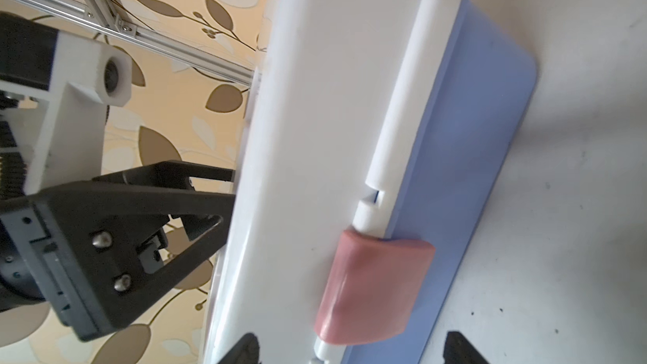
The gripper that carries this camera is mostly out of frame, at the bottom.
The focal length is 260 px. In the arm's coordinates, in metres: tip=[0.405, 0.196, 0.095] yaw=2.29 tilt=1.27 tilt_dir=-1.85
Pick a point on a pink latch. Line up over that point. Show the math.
Pink latch: at (372, 290)
Spot straight below the gripper: (493, 343)
Error right in the image ≈ -0.011 m
Error up in the image ≈ 0.021 m
Image right, in the arm's axes = (cos(yaw), sin(yaw)) = (cos(2.29), sin(2.29)) = (-0.659, 0.752)
Image up, in the arm's axes = (-sin(yaw), cos(yaw)) = (-0.752, -0.659)
Move = error right × image right + error up × image up = -0.011 × (-0.659, 0.752) + 0.021 × (-0.752, -0.659) = (-0.009, -0.022) m
New position = tip + move = (0.405, 0.196) + (-0.009, -0.022) = (0.396, 0.174) m
Length of the move = √((-0.009)² + (-0.022)²) = 0.024 m
Lined up before the move (within 0.02 m)? 0.024 ≥ 0.02, so no
